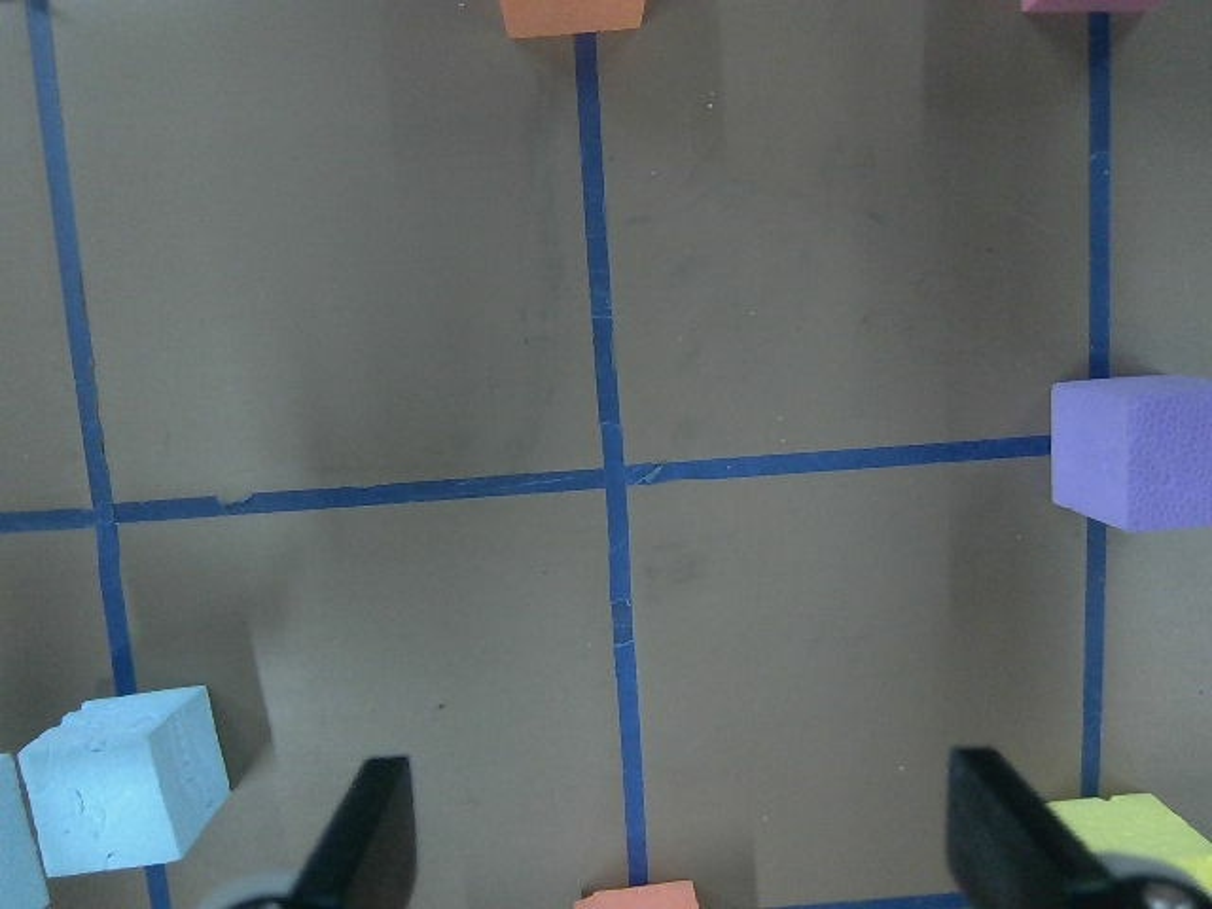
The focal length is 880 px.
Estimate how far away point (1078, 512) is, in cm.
43.4
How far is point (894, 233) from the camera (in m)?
0.414
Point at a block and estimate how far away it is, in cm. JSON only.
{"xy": [127, 777], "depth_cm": 37.3}
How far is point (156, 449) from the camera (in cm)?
41.7
